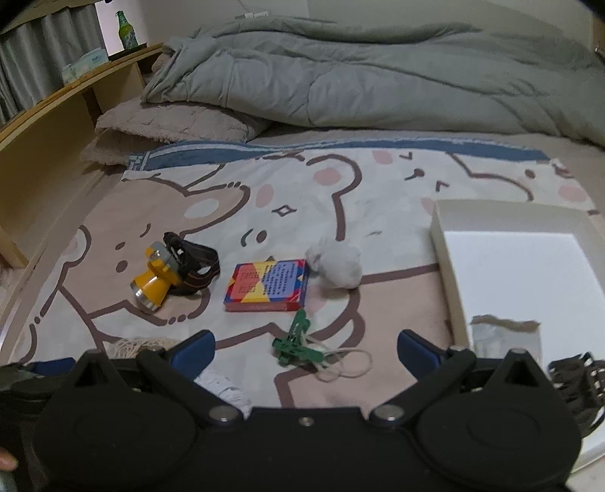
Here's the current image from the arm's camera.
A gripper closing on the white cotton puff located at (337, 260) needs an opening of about 46 millimetres.
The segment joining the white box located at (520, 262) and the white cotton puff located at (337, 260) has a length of 244 millimetres.
